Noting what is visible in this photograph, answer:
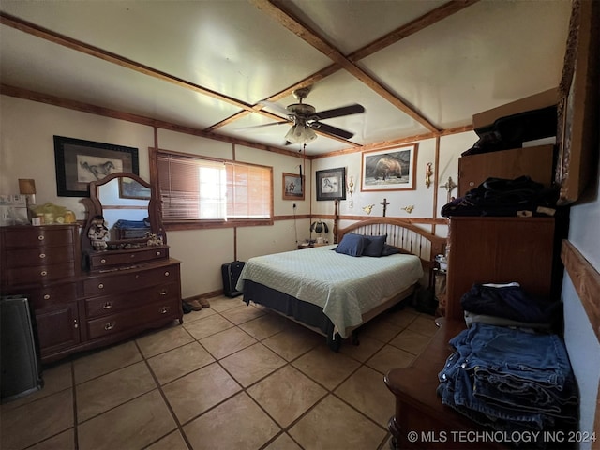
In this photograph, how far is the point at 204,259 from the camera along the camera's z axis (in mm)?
3684

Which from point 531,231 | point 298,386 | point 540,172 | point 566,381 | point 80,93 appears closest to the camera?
point 566,381

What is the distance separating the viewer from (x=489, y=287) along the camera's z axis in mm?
1254

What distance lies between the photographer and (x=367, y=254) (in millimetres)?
3631

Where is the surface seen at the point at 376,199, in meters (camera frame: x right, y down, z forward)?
(1.36, -0.46, 4.21)

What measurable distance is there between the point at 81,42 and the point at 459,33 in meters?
2.48

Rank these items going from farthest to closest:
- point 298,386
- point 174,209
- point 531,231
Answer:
point 174,209
point 298,386
point 531,231

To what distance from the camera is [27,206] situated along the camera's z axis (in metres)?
2.15

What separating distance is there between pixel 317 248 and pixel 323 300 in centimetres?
187

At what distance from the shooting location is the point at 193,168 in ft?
11.5

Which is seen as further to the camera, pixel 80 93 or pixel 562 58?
pixel 80 93

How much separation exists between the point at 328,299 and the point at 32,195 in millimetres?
2954

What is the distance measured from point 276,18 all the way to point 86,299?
2.87 meters

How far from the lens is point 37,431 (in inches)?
59.9

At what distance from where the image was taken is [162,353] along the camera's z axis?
233 cm

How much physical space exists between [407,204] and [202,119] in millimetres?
3263

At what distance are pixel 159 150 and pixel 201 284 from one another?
6.59 ft

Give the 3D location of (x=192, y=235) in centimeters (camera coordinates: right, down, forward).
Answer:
(-161, 16, 354)

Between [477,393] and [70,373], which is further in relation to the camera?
[70,373]

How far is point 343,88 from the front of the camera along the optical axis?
2.18m

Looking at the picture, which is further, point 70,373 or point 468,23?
point 70,373

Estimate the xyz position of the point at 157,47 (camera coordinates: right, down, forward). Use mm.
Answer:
(-982, -1228, 1633)

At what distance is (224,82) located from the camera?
2082mm
